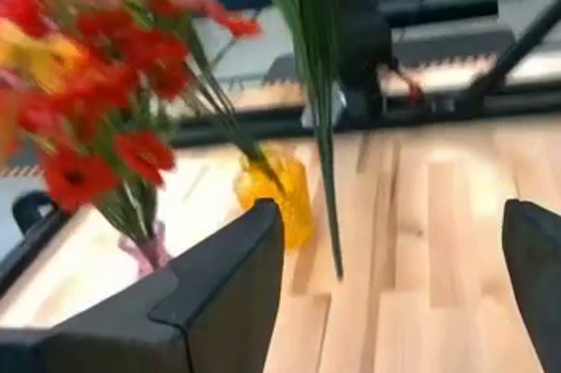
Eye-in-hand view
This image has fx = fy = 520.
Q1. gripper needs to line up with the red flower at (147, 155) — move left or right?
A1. left

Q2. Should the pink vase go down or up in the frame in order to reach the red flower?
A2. up

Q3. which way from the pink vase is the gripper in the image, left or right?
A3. right

